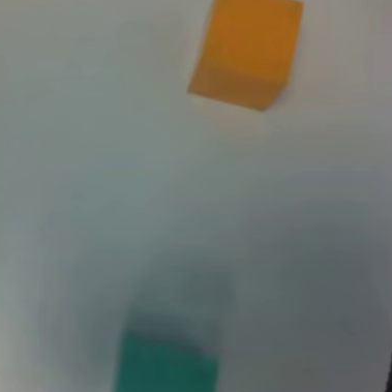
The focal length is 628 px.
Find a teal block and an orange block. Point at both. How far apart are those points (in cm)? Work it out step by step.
Teal block: at (165, 389), depth ≈ 26.0 cm
Orange block: at (248, 44), depth ≈ 28.4 cm
Offset across the image ≈ 15.3 cm
Depth offset = 28.4 - 26.0 = 2.4 cm
Distance = sqrt(offset across the image^2 + depth offset^2) = sqrt(15.3^2 + 2.4^2) = 15.5 cm
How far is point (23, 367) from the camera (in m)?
0.297
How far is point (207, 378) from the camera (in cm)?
26.1
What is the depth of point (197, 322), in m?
0.303
